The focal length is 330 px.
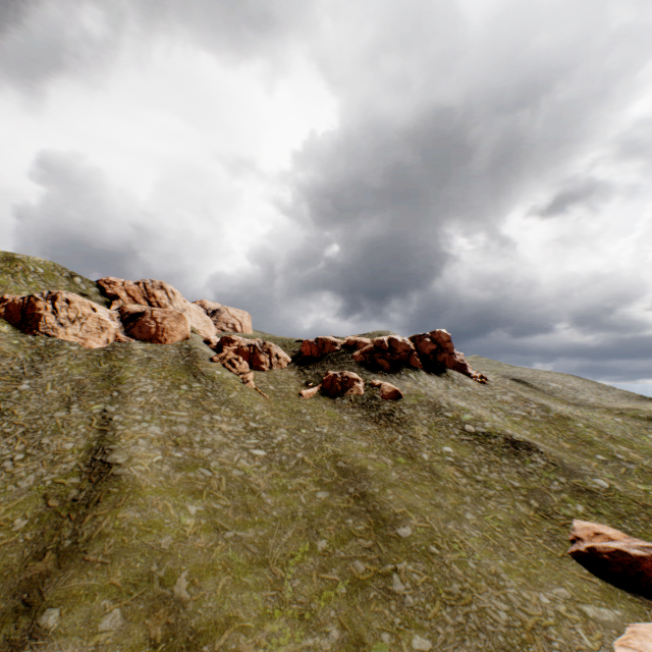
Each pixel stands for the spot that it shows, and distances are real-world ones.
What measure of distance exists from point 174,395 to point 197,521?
1783 centimetres

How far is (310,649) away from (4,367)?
40725 millimetres

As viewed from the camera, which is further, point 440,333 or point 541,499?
point 440,333

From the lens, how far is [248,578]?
1956 cm

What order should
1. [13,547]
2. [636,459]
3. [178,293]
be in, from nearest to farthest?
1. [13,547]
2. [636,459]
3. [178,293]

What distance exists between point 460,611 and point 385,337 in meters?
41.3

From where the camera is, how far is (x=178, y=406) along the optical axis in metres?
35.4

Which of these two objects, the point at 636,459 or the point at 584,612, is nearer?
the point at 584,612

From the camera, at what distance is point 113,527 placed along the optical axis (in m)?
20.3

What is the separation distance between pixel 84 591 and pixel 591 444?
51.2 metres

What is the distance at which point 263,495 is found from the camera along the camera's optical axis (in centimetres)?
2666

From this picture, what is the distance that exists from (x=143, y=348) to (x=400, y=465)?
38.2 meters

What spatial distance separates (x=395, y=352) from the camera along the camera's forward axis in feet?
180

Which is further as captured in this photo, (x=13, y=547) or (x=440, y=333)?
(x=440, y=333)

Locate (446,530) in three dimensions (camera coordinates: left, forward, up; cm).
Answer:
(-910, 2458, -1540)

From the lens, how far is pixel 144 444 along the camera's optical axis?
92.0 ft

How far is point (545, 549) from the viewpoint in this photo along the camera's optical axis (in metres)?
24.8

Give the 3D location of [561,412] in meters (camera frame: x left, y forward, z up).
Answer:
(-35.54, 49.12, -12.97)

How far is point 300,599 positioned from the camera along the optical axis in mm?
18984

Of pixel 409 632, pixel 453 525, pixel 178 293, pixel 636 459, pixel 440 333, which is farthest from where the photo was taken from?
pixel 178 293

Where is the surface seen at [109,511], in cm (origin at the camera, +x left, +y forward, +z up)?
(1407, 2119, -1208)

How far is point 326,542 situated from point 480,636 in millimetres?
10002

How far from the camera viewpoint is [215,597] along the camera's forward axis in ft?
59.3
